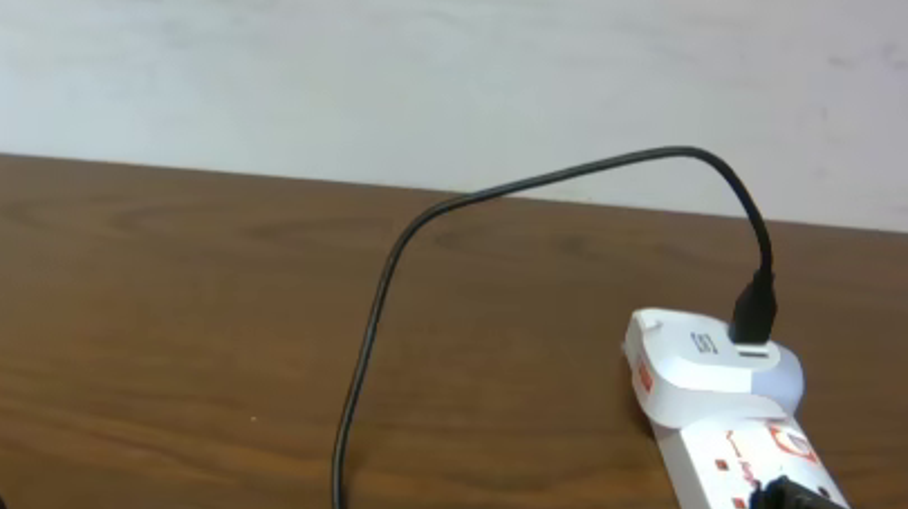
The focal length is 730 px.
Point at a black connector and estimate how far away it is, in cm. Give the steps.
Position in the image: (752, 321)
Endpoints: (746, 344), (767, 271)
Span in pixels = √((767 − 746)² + (344 − 271)²) = 76 px
True span ≈ 3.6 cm
Distance = focal length × true span / span in pixels = 730 × 3.6 / 76 = 34.6 cm
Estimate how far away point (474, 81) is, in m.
0.572
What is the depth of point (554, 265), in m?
0.506
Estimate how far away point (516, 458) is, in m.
0.346
